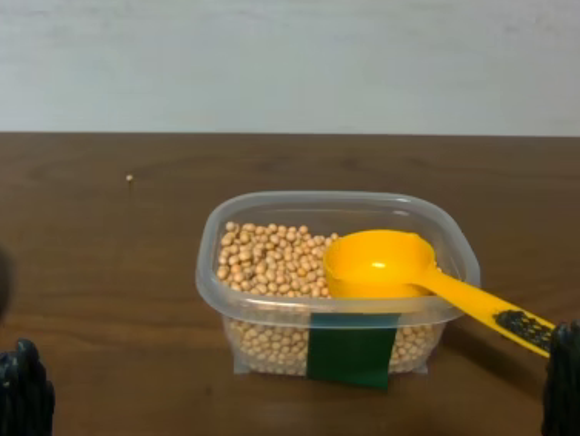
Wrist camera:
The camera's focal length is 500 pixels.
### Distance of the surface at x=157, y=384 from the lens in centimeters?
29.7 cm

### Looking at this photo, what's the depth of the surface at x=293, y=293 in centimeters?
29.1 cm

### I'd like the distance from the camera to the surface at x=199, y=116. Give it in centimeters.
60.0 cm

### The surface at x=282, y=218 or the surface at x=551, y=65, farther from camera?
the surface at x=551, y=65

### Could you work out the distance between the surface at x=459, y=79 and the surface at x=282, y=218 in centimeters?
35.7 cm

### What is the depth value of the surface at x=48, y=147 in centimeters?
57.2 cm

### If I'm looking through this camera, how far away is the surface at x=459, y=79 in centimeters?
58.6 cm

